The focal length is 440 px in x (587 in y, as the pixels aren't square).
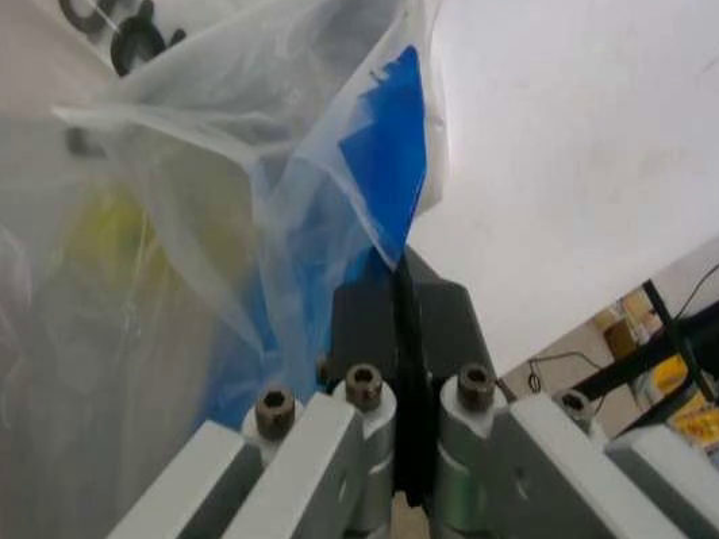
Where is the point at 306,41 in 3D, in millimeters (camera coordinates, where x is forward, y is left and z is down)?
(246, 30, -96)

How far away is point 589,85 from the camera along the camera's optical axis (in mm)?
353

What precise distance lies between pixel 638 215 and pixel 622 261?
6.7cm

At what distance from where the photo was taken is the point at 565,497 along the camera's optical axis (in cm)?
6.5

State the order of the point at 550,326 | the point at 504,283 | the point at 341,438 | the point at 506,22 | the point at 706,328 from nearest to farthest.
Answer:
the point at 341,438, the point at 506,22, the point at 504,283, the point at 550,326, the point at 706,328

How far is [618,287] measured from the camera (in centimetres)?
57.3

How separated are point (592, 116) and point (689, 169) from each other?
0.157 metres

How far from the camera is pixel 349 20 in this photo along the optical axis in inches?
9.68

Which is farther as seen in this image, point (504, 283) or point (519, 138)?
point (504, 283)

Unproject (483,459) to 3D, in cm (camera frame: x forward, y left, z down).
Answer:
(8.5, -2.4, 2.8)

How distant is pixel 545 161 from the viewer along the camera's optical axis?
0.397m

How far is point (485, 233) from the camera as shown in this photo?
1.458 ft

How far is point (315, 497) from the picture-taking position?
6.6 cm

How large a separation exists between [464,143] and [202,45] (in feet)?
0.706

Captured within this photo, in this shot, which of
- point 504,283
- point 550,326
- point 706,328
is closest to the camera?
point 504,283

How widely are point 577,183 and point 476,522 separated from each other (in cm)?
39.3

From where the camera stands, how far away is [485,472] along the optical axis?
0.085 meters

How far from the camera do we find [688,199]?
0.478 metres

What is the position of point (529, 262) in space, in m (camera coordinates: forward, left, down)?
(0.494, -0.190, -0.006)

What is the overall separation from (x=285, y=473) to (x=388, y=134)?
89 millimetres

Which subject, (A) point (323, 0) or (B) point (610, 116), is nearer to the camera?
(A) point (323, 0)

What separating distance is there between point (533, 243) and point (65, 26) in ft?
1.398

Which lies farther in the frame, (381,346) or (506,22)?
(506,22)
